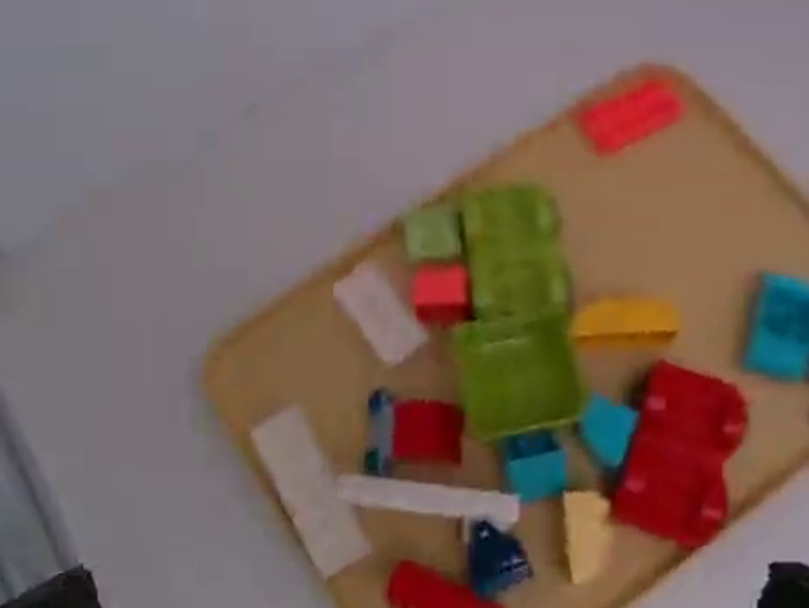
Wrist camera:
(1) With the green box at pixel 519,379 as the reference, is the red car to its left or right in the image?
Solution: right
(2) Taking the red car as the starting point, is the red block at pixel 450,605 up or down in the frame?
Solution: down
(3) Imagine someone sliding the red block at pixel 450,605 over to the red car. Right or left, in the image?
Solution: right
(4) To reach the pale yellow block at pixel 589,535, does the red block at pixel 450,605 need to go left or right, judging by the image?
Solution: right
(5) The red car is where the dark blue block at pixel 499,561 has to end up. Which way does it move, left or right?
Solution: right
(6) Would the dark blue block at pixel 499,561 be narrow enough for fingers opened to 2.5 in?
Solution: yes
